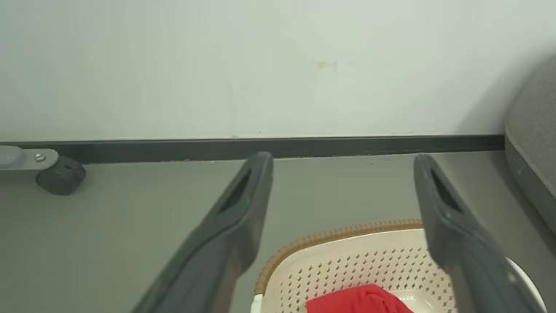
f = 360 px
For this image, is the camera closer to point x=430, y=28 or not, when compared with point x=183, y=307?
nope

For this image, is the camera closer to point x=222, y=66 or not, when compared with point x=434, y=241?
nope

Point x=279, y=56 is less than 91 centimeters from camera, true?
yep

Please tell me the depth of point x=79, y=166 as seen from the camera.
60.8 centimeters

Find the distance between point x=245, y=44 and the camera.
53.3 centimeters

Point x=79, y=166 to point x=183, y=307, how far?
61.7 centimeters

